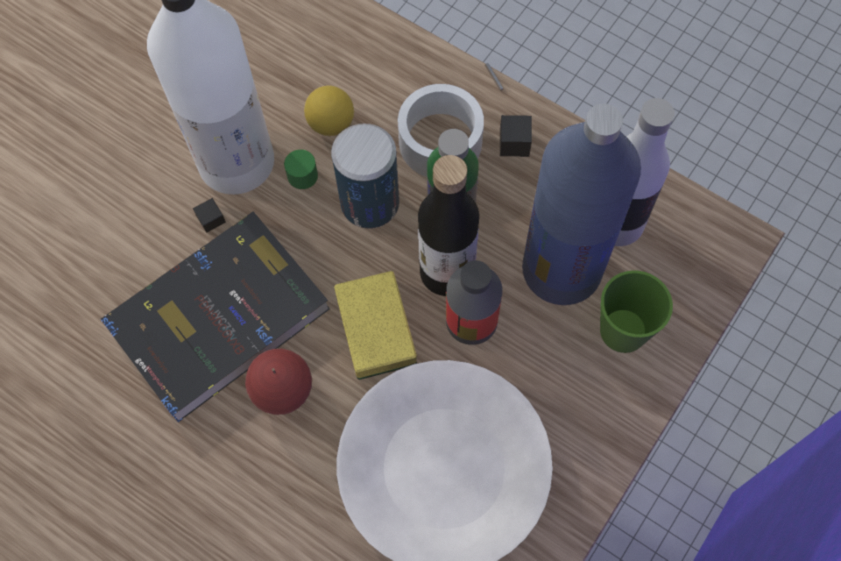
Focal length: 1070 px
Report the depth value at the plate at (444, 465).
107.8 cm
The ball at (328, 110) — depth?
118.2 cm
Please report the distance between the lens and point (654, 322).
110.0 cm
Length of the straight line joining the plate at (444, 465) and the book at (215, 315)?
28.6 cm
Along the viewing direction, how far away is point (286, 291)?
112.8 cm
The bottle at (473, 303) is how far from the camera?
104.0 cm
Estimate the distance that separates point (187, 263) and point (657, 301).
49.6 cm
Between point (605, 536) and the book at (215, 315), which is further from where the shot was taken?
point (605, 536)
